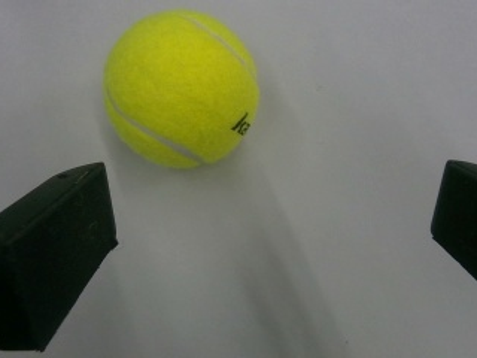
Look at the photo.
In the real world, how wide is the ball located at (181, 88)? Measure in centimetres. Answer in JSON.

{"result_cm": 6.1}

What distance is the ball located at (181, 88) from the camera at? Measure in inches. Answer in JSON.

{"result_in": 4.5}

